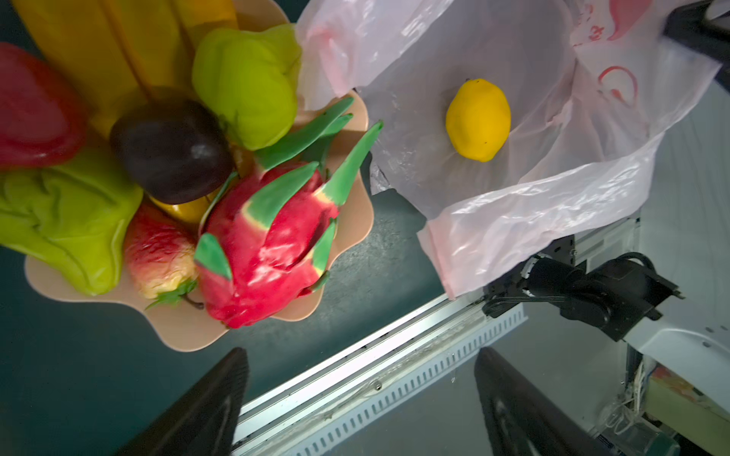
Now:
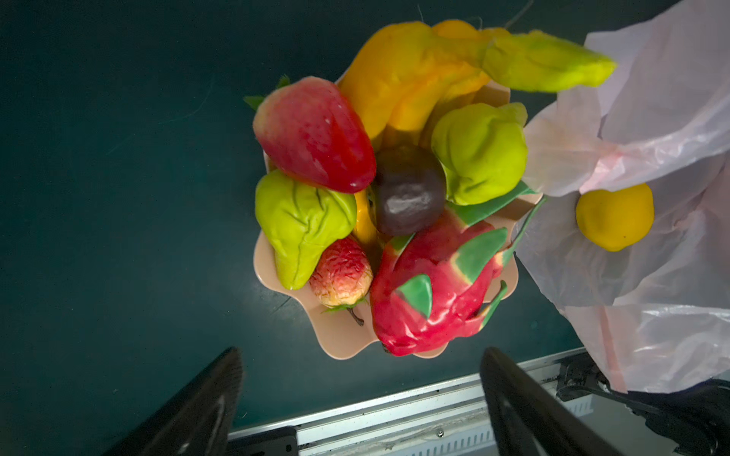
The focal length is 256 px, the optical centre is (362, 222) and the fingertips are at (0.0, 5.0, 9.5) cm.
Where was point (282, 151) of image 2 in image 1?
out of view
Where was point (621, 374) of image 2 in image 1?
[448, 282]
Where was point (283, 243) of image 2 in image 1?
[26, 246]
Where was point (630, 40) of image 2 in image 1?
out of view
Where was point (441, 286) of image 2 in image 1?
[244, 241]
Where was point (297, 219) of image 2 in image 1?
[9, 213]
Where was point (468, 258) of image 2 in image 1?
[263, 203]
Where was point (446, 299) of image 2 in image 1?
[254, 253]
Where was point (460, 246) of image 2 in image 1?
[254, 193]
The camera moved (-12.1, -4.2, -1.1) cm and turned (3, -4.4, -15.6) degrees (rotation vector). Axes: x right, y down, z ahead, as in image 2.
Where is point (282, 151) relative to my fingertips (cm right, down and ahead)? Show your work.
Same point in image 1: out of view, so can't triangulate
Depth ≈ 13.7 cm
Right of the camera ≈ -4.3 cm
Down from the camera ≈ -3.6 cm
Offset = (right, down, depth) − fingertips = (-4.3, -3.6, 13.7) − (0.0, 5.0, 9.5) = (-4.3, -8.6, 4.2) cm
Is that point where the fingertips would close? no
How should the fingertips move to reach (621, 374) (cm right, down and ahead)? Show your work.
Same point in image 1: (448, 282)
Lens distortion: small
Without the rotation = (448, 282) rotated by (-3, 4.4, 15.6) degrees = (450, 323)
Parallax in x = 450 − 621 = -171 px
Pixels from centre = 450 − 362 = 88 px
Depth = (focal length × move right − pixels from centre × move ahead) / parallax = (256 × (-12.1) − 88 × (-1.1)) / (-171) = (-3097.6 − (-96.8)) / (-171) = -3000.8 / (-171) = 17.5 cm
Right of the camera ≈ 17.8 cm
Down from the camera ≈ 9.8 cm
Offset = (right, down, depth) − fingertips = (17.8, 9.8, 17.5) − (0.0, 5.0, 9.5) = (17.8, 4.8, 8.0) cm
Is that point where the fingertips would close? no
